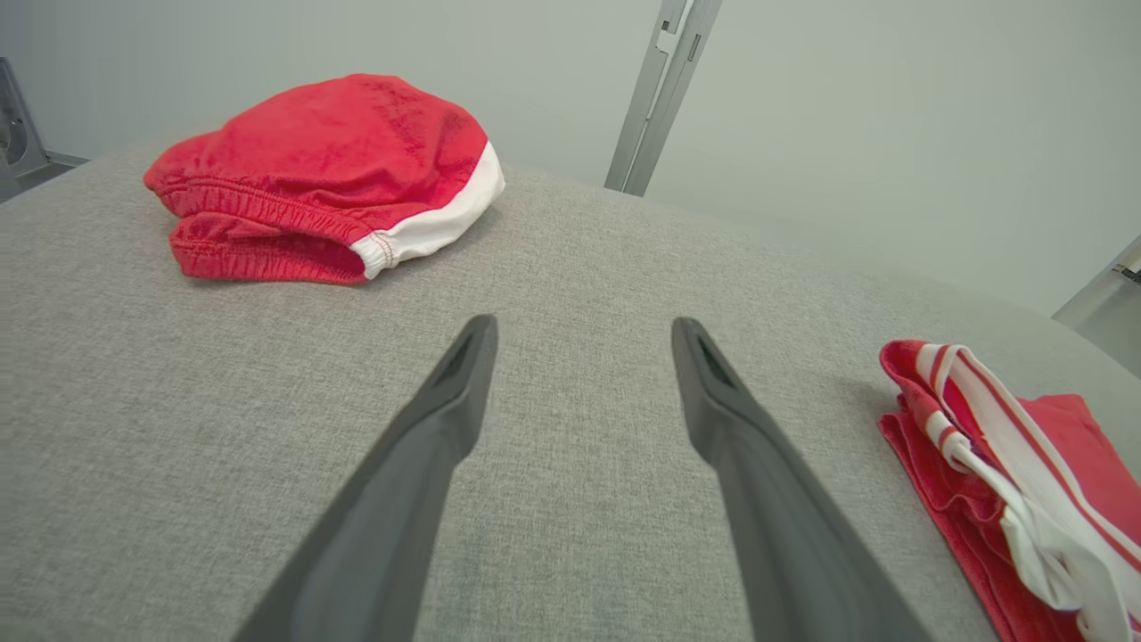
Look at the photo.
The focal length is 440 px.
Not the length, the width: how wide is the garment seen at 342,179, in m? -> 0.183 m.
